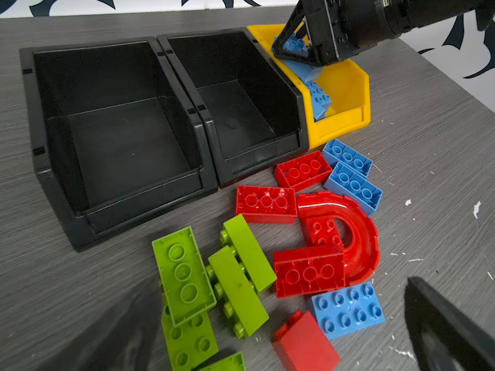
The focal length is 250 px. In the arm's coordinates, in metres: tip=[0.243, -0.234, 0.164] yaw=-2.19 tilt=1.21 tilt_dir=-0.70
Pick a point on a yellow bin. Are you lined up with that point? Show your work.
Yellow bin: at (343, 80)
Where the gripper would land if lowered straight down: (235, 348)
Error right in the image: about 0.124 m
Error up in the image: about 0.301 m
Image right, in the arm's axes = (cos(yaw), sin(yaw)) = (cos(-2.19), sin(-2.19)) = (-0.580, -0.814)
Image up, in the arm's axes = (-sin(yaw), cos(yaw)) = (0.814, -0.580)
Move = error right * image right + error up * image up = 0.124 * (-0.580, -0.814) + 0.301 * (0.814, -0.580) = (0.173, -0.276) m
New position = tip + move = (0.243, -0.234) + (0.173, -0.276) = (0.416, -0.510) m
Length of the move = sqrt(0.173^2 + (-0.276)^2) = 0.326 m
Lined up (within 0.02 m)? 0.326 >= 0.02, so no
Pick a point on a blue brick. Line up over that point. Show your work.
Blue brick: at (346, 311)
Where the gripper would land if lowered straight down: (235, 348)
Error right in the image: about 0.094 m
Error up in the image: about 0.025 m
Image right, in the arm's axes = (cos(yaw), sin(yaw)) = (cos(-2.19), sin(-2.19)) = (-0.580, -0.814)
Image up, in the arm's axes = (-sin(yaw), cos(yaw)) = (0.814, -0.580)
Move = error right * image right + error up * image up = 0.094 * (-0.580, -0.814) + 0.025 * (0.814, -0.580) = (-0.034, -0.091) m
New position = tip + move = (0.243, -0.234) + (-0.034, -0.091) = (0.209, -0.325) m
Length of the move = sqrt((-0.034)^2 + (-0.091)^2) = 0.097 m
Lined up before the move (within 0.02 m)? 0.097 >= 0.02, so no
